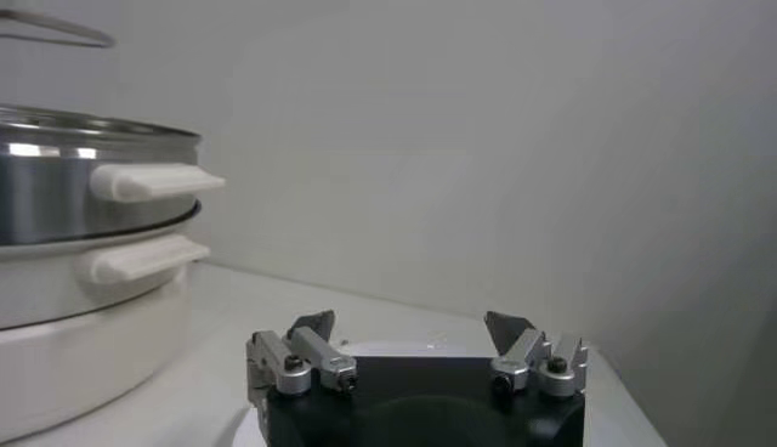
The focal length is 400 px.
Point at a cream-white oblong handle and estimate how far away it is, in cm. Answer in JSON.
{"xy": [125, 184], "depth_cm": 25.9}
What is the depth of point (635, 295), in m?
0.576
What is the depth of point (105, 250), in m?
0.274
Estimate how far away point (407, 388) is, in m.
0.147
